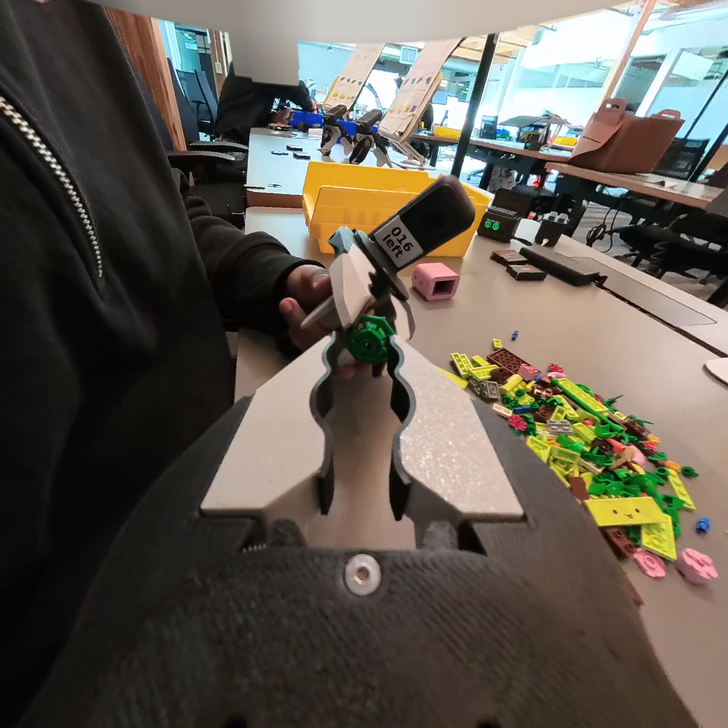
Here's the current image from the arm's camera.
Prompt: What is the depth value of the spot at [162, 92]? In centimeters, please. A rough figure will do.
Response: I'd say 134 centimeters.

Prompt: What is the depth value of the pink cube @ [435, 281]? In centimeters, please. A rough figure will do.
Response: I'd say 40 centimeters.

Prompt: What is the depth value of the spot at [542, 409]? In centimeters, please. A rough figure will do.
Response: I'd say 27 centimeters.

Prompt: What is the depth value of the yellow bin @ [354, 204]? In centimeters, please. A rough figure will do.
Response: I'd say 46 centimeters.

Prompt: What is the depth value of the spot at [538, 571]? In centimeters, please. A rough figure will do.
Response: I'd say 5 centimeters.

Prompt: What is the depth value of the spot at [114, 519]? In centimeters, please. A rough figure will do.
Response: I'd say 17 centimeters.

